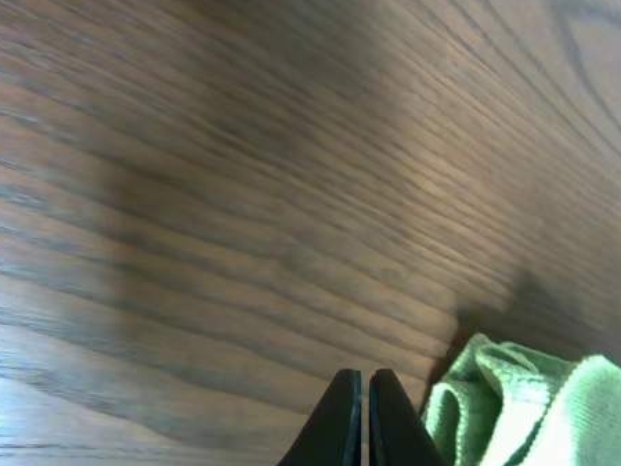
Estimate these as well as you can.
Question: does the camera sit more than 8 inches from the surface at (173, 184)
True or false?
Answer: false

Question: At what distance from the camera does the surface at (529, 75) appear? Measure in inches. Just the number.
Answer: 8.9

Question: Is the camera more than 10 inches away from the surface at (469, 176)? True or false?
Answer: false

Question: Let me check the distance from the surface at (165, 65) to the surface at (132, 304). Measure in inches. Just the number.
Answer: 3.0

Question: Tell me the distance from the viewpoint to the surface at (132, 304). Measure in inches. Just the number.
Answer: 5.9

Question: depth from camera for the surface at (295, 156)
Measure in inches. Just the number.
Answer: 6.7

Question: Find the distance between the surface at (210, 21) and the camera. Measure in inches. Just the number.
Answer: 6.1

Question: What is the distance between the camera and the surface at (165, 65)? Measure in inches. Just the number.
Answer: 5.9

